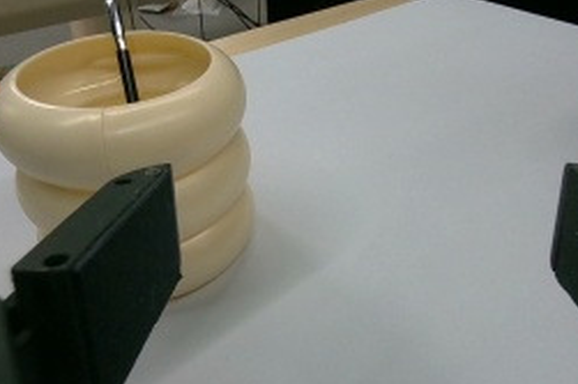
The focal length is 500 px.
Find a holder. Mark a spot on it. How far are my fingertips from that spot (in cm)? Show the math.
Where the fingertips would meet: at (369, 189), depth ≈ 11.4 cm
Holder: at (123, 150), depth ≈ 18.0 cm
Ahead = object depth - fingertip depth = 18.0 - 11.4 = 6.6 cm
Right of the fingertips ≈ -8.3 cm
Down from the fingertips ≈ -1.0 cm
Straight-line distance = √(ahead² + right² + down²) = √(6.6² + (-8.3)² + (-1.0)²) = 10.7 cm
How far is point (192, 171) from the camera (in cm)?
20.1
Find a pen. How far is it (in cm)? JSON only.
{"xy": [127, 77], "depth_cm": 22.6}
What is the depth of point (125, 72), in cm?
22.6
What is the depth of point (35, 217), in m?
0.200
